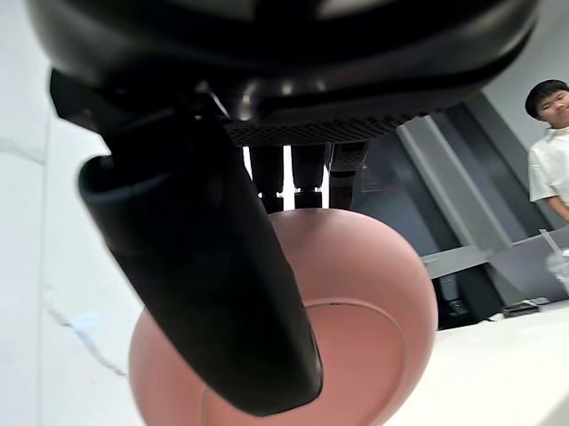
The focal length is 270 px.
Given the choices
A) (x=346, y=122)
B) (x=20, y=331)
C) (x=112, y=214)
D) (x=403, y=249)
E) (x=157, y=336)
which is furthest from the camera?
(x=20, y=331)

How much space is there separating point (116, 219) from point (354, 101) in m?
0.052

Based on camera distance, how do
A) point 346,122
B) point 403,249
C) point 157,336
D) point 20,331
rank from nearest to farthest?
point 346,122 → point 157,336 → point 403,249 → point 20,331

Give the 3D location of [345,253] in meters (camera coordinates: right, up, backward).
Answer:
(0.024, -0.015, -0.112)

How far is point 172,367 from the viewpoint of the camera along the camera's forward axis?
0.107 meters

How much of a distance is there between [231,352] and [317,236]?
2.38 inches

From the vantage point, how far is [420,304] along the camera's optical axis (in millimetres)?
125

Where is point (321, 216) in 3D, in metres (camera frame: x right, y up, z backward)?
(0.014, 0.000, -0.116)

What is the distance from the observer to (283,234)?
0.108m

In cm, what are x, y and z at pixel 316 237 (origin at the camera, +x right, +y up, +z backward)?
(1.2, -0.9, -11.1)

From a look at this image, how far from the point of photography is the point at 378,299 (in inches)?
4.56

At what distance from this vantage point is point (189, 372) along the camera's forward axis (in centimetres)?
10.6

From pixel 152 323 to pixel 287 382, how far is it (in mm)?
63

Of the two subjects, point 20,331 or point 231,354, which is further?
point 20,331

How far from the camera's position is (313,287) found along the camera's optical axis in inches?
4.13

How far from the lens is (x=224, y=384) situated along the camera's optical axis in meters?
0.066

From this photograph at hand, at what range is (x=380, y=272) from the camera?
0.117 meters

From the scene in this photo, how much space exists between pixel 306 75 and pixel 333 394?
0.140 metres

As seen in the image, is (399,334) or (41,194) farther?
(41,194)

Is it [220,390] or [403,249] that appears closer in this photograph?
[220,390]

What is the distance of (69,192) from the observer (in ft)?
2.265

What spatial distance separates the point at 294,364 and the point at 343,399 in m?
0.087

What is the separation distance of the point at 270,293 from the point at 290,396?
0.105 ft
